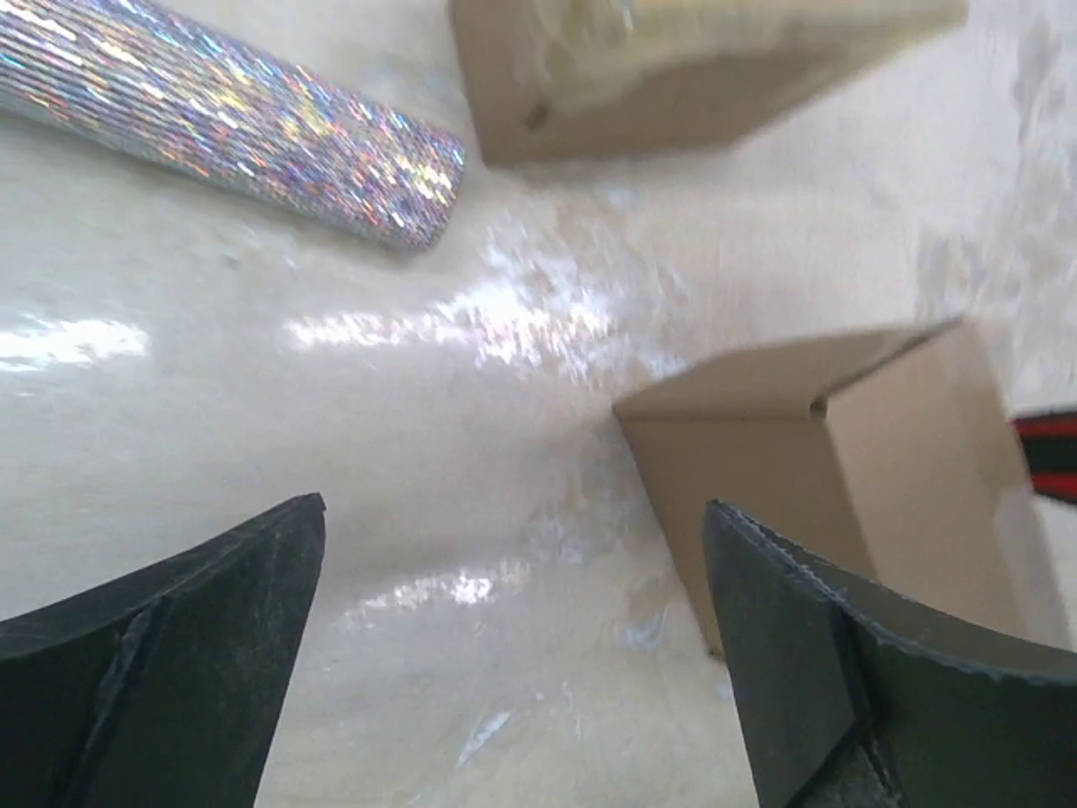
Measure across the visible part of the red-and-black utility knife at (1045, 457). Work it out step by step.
True span ~ 2.7 cm
Edges: (1045, 414), (1045, 495)
Span in pixels = 495 - 414 = 81 px
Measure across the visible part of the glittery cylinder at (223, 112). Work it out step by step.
True span ~ 3.7 cm
Edges: (200, 177), (247, 45)
Span in pixels = sqrt((247 - 200)**2 + (177 - 45)**2) = 140 px
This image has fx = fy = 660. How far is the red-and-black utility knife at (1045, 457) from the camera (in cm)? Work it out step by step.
Distance from the camera = focal length * true span / span in pixels = 660 * 2.7 / 81 = 22.0 cm
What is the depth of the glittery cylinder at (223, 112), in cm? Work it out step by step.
Distance from the camera = focal length * true span / span in pixels = 660 * 3.7 / 140 = 17.4 cm
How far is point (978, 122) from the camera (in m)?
0.331
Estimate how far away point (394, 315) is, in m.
0.220
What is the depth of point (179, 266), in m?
0.196
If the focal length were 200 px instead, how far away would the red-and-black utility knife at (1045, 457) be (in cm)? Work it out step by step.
Distance from the camera = focal length * true span / span in pixels = 200 * 2.7 / 81 = 6.7 cm
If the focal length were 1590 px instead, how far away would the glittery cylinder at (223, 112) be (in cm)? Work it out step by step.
Distance from the camera = focal length * true span / span in pixels = 1590 * 3.7 / 140 = 42.0 cm
